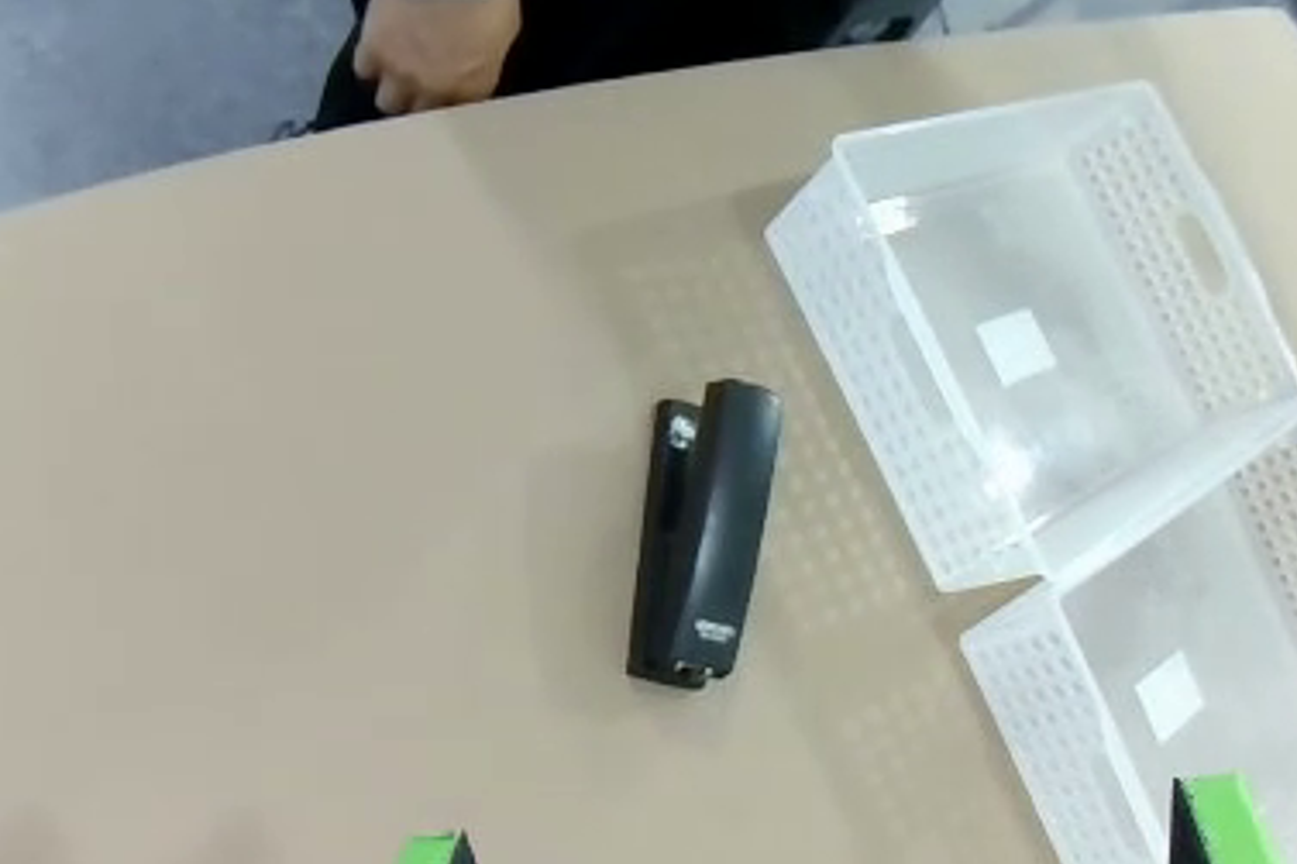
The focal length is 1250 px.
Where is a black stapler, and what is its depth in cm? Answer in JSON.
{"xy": [703, 528], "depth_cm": 46.1}
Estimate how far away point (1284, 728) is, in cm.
69.1
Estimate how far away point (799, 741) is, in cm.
50.9
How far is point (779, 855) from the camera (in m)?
0.488
